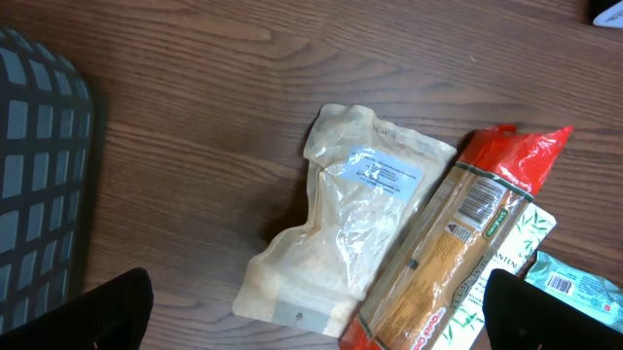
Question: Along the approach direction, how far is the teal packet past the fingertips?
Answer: 6.9 inches

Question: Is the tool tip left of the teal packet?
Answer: Yes

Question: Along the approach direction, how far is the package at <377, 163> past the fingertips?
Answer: 7.4 inches

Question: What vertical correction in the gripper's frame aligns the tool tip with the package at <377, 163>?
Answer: 1.7 inches down

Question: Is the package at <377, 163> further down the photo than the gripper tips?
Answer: No

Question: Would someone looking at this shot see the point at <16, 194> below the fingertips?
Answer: No

